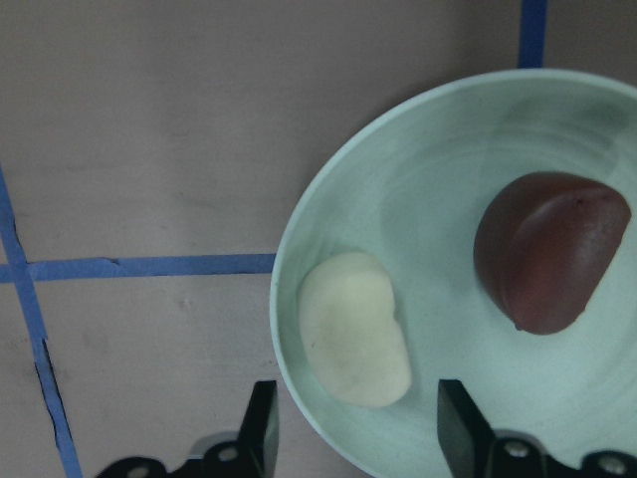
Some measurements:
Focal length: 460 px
[INFO] which nearer point [601, 373] vs point [389, 347]: Point [389, 347]
[INFO] point [364, 346] camera distance: 18.8 cm
[INFO] camera-to-point [384, 41] distance: 18.7 cm
[INFO] distant one of point [524, 211], point [28, 164]: Point [28, 164]
[INFO] point [339, 324] distance to camera: 18.9 cm
